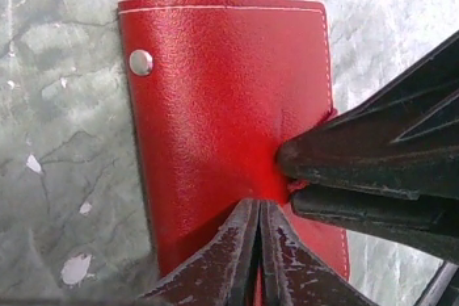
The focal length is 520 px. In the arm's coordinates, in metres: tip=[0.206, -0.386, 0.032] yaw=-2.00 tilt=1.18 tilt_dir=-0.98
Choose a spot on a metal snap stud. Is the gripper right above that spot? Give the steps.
Metal snap stud: at (142, 65)
Where the gripper would land: (265, 215)
Error right in the image: about -0.034 m
Error up in the image: about 0.040 m
Image right, in the arm's axes = (cos(yaw), sin(yaw)) = (cos(-2.00), sin(-2.00)) = (-0.416, -0.909)
Image up, in the arm's axes = (-sin(yaw), cos(yaw)) = (0.909, -0.416)
Move = error right * image right + error up * image up = -0.034 * (-0.416, -0.909) + 0.040 * (0.909, -0.416) = (0.051, 0.014) m
New position = tip + move = (0.206, -0.386) + (0.051, 0.014) = (0.257, -0.372) m
Length of the move = sqrt(0.051^2 + 0.014^2) = 0.053 m
Lined up (within 0.02 m)? 0.053 >= 0.02, so no
